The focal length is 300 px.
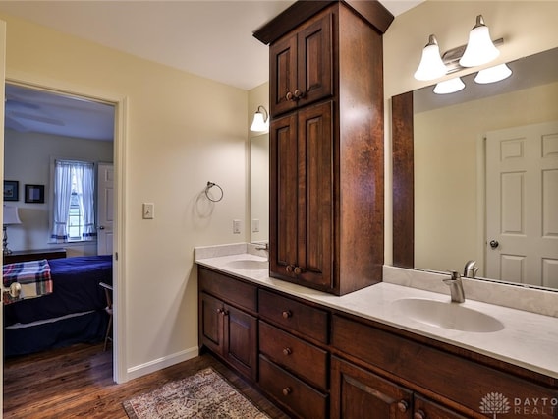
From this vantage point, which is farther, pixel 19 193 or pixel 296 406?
pixel 19 193

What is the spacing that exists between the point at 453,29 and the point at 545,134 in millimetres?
690

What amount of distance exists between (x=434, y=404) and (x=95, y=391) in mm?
2106

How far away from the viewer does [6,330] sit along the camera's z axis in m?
2.44

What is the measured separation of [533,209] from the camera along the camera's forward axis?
4.38 ft

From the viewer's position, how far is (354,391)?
4.36ft

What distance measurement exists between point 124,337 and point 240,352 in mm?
856

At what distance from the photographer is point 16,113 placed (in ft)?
11.4

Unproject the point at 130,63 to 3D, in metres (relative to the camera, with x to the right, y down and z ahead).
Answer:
(-1.09, -1.07, 2.17)

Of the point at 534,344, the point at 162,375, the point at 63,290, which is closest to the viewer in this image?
the point at 534,344

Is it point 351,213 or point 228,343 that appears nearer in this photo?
point 351,213

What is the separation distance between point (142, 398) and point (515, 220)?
7.77ft

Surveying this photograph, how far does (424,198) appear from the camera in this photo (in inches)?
66.4

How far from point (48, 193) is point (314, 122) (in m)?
4.71

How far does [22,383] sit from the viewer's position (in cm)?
211

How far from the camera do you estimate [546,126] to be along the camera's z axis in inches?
51.3

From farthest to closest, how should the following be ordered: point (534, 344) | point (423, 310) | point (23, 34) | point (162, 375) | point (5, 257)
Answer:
point (5, 257) → point (162, 375) → point (23, 34) → point (423, 310) → point (534, 344)

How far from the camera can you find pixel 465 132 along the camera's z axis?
1.55 meters

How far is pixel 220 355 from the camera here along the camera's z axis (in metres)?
2.26

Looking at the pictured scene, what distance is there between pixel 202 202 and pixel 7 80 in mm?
1428

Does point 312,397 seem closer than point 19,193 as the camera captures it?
Yes

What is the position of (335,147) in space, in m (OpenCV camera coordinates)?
(0.29, -0.32, 1.54)

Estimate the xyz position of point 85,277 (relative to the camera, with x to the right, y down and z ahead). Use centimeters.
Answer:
(-184, 65, 281)
